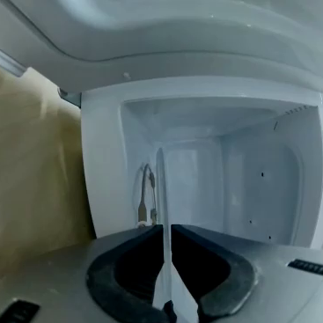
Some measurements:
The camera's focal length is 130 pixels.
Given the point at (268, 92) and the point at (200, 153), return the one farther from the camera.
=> point at (200, 153)
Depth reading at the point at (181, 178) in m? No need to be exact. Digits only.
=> 0.36
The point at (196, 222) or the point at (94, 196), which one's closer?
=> point at (94, 196)
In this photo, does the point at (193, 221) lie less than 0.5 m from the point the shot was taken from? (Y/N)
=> Y
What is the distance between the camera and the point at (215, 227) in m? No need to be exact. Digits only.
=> 0.35
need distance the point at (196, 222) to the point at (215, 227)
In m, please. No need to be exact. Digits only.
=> 0.06
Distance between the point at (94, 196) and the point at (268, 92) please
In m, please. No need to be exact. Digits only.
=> 0.19
